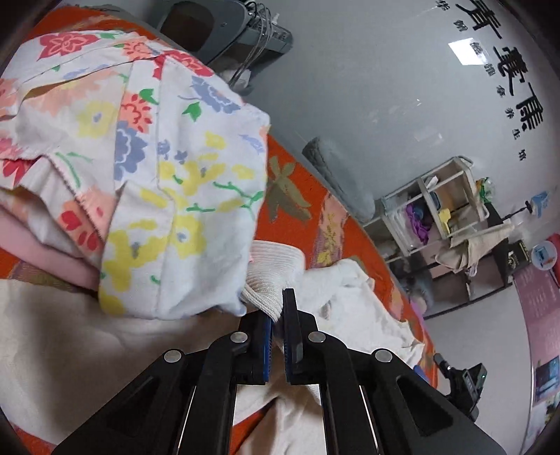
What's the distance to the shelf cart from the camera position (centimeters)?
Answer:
I'd estimate 84.3 cm.
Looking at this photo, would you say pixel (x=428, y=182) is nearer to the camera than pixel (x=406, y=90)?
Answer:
no
